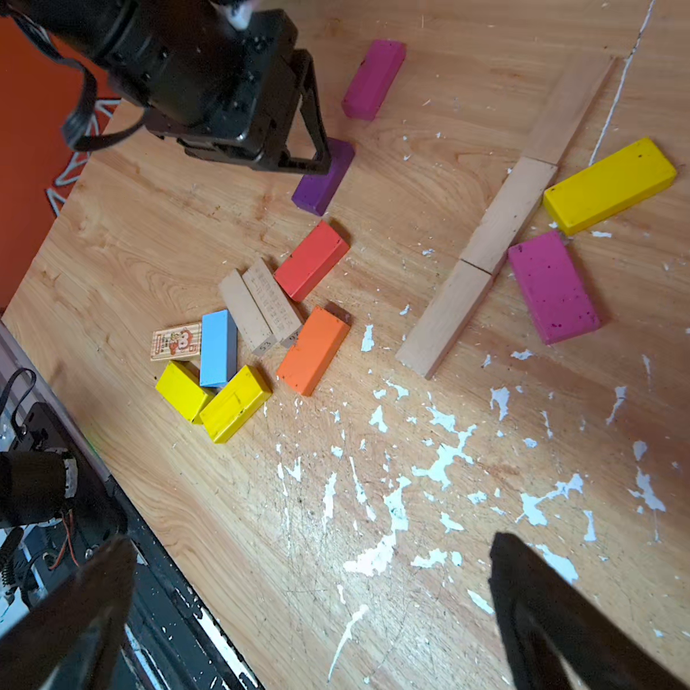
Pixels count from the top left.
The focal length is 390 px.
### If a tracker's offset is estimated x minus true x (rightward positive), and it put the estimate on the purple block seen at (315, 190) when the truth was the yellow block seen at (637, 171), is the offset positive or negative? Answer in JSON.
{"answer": "negative"}

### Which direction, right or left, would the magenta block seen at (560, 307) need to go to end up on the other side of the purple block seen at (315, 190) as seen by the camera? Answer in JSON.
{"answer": "left"}

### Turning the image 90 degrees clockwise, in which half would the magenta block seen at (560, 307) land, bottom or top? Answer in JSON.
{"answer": "bottom"}

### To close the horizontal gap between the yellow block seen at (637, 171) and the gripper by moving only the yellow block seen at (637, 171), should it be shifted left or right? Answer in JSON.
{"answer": "left"}

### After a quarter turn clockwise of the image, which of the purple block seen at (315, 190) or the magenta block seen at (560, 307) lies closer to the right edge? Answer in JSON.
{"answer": "the purple block"}

